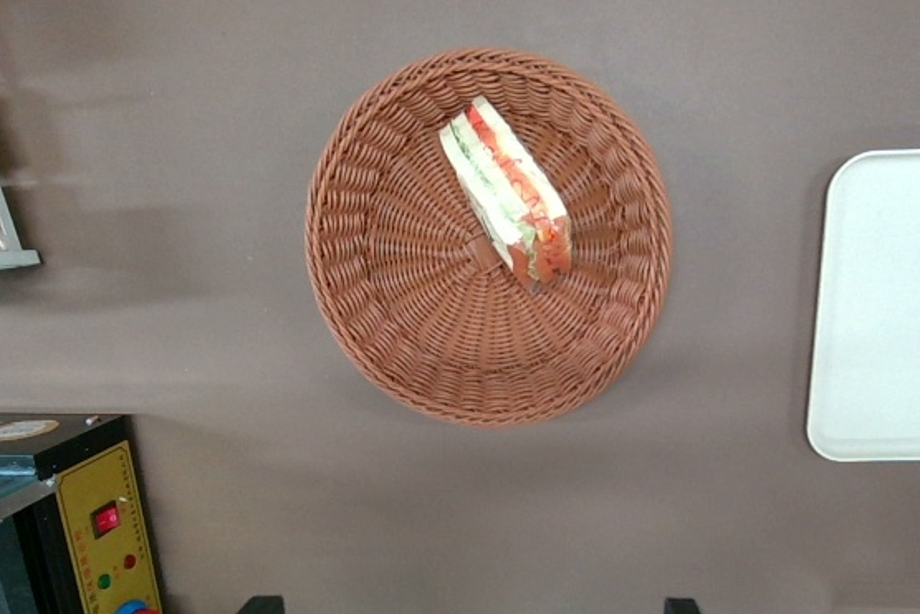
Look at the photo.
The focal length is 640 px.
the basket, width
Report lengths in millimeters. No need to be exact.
My estimate is 290 millimetres.
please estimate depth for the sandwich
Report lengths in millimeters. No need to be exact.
It's roughly 442 millimetres from the lens.
